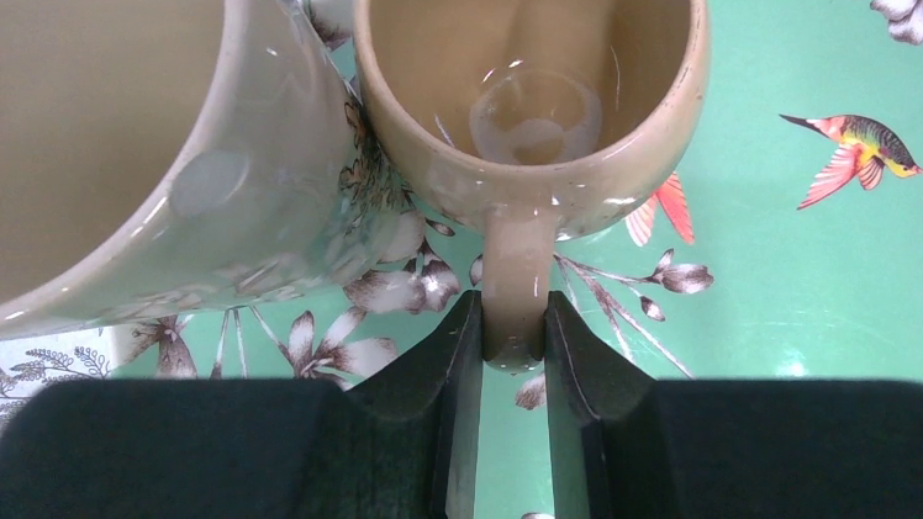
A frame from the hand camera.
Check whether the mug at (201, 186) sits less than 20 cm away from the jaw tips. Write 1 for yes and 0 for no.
1
